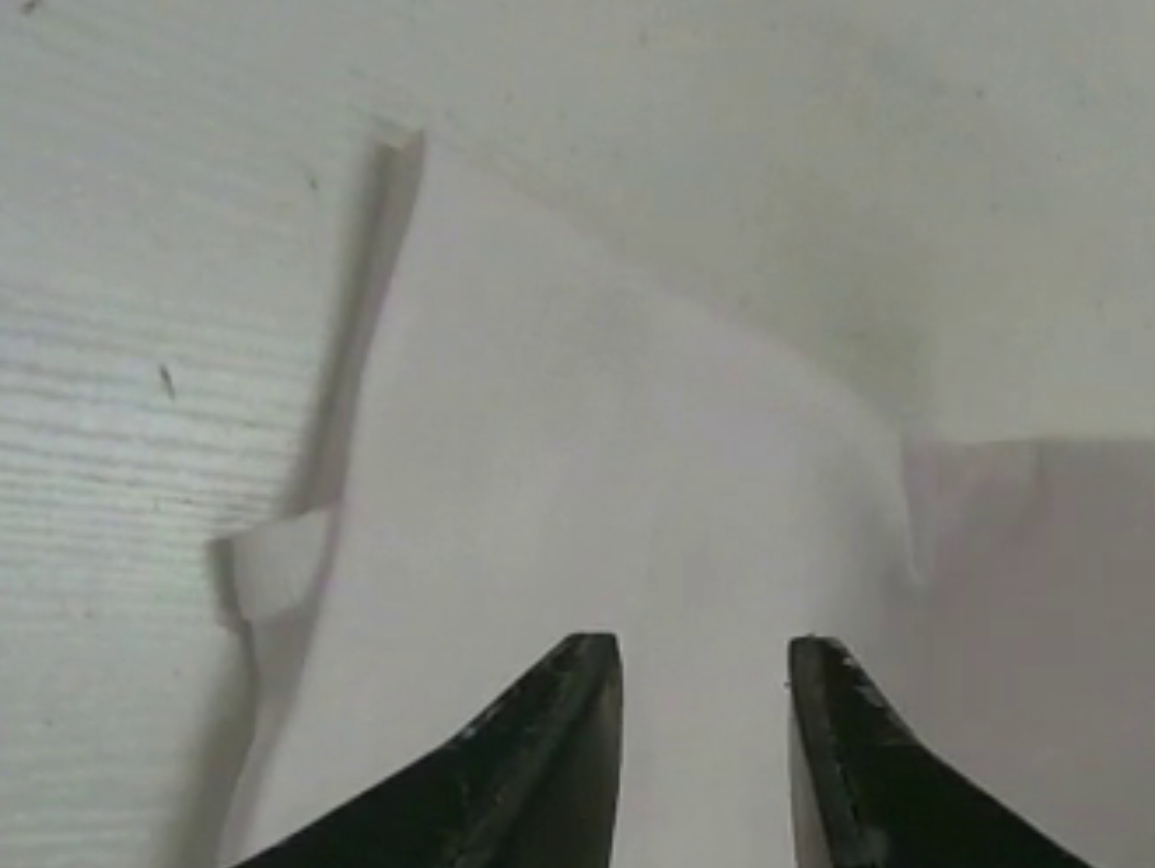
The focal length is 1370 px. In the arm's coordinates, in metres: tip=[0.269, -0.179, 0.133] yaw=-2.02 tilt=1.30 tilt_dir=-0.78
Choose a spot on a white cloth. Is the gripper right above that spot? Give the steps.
White cloth: pixel (698, 460)
Where the gripper would land: (167, 741)
Offset right in the picture ≈ 0.123 m
Offset up in the picture ≈ 0.076 m
Picture right, in the arm's axes = (cos(yaw), sin(yaw)) = (cos(-2.02), sin(-2.02)) = (-0.434, -0.901)
Picture up, in the arm's axes = (-sin(yaw), cos(yaw)) = (0.901, -0.434)
Move = offset right * picture right + offset up * picture up = 0.123 * (-0.434, -0.901) + 0.076 * (0.901, -0.434) = (0.015, -0.144) m
Goal = tip + move = (0.269, -0.179) + (0.015, -0.144) = (0.284, -0.323) m
Length of the move = sqrt(0.015^2 + (-0.144)^2) = 0.145 m
Lined up (within 0.02 m)? 0.145 >= 0.02, so no
